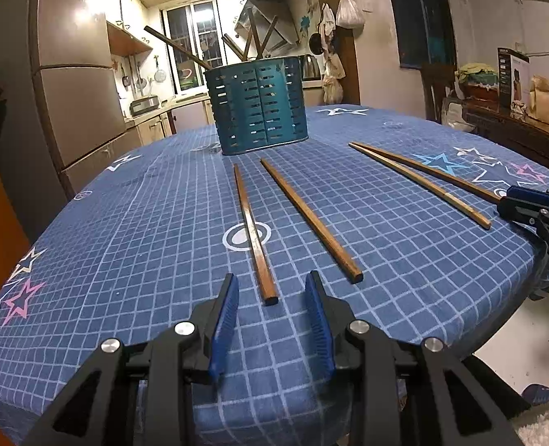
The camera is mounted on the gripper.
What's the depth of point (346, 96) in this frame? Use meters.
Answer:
The camera is 1.397 m from point (346, 96).
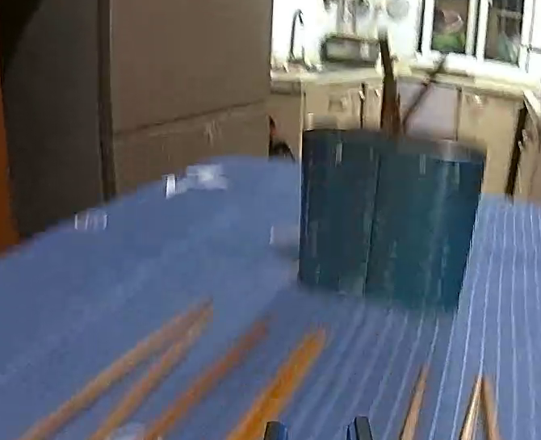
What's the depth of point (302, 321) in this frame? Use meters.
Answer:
The camera is 0.390 m from point (302, 321).
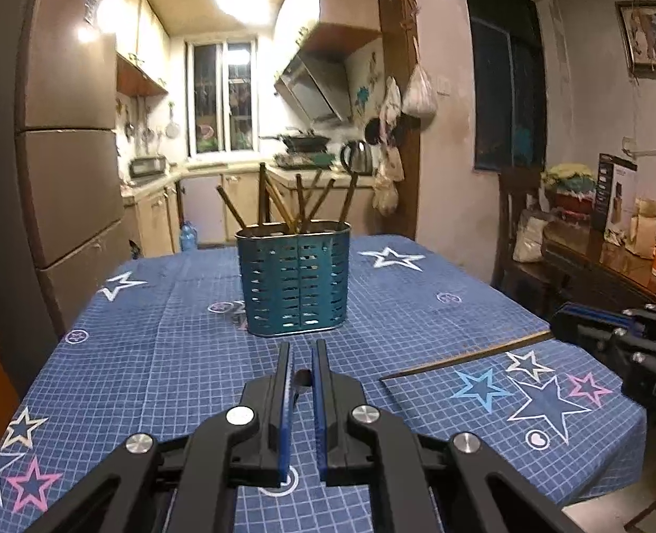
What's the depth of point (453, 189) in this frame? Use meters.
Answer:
The camera is 1.589 m from point (453, 189).
